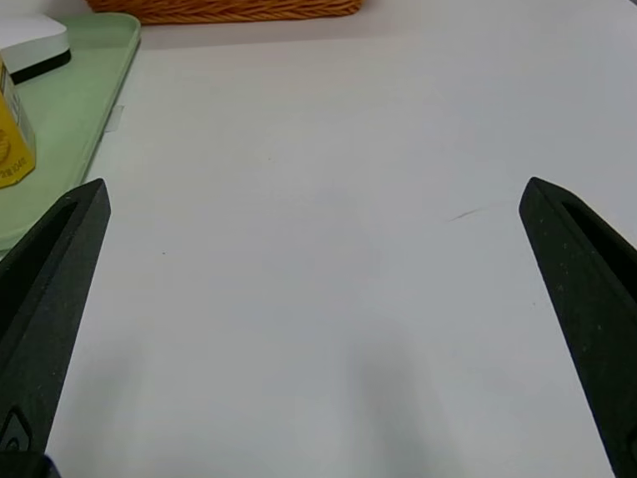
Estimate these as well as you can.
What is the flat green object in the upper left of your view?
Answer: A green tray
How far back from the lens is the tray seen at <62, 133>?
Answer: Estimated at 323 mm.
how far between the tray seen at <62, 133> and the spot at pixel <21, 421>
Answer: The distance is about 286 mm.
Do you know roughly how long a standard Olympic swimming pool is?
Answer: A standard Olympic swimming pool is 50 metres long.
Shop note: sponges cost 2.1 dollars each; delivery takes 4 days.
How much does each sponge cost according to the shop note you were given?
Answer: Each sponge costs 2.1 dollars.
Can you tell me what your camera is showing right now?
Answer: I see a mostly bare white surface between two dark gripper fingers, with a green tray holding a yellow item and a white item at the left and a brown woven basket at the top.
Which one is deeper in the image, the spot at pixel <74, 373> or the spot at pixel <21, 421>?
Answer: It would be the spot at pixel <74, 373>.
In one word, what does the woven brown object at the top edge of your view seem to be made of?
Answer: Wicker
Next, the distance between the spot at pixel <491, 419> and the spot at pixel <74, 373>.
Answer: Around 153 mm.
